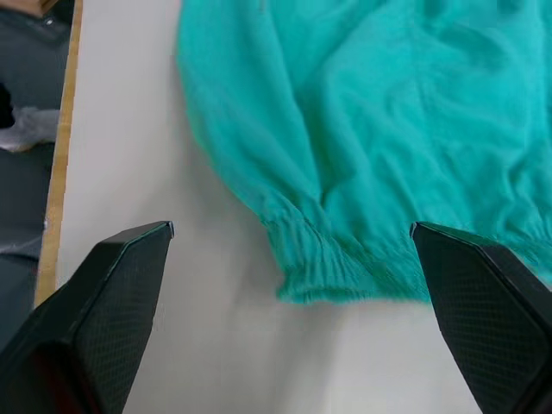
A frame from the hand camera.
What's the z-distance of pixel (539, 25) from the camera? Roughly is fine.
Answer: Somewhere near 8 inches.
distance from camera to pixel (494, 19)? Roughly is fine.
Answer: It's roughly 8 inches from the lens.
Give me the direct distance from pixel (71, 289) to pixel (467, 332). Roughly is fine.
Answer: That's roughly 3 inches.
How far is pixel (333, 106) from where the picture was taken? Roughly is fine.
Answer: Roughly 6 inches from the viewpoint.
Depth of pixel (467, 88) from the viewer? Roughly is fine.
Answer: About 7 inches from the camera.
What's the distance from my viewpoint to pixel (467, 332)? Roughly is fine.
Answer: 3 inches, roughly.
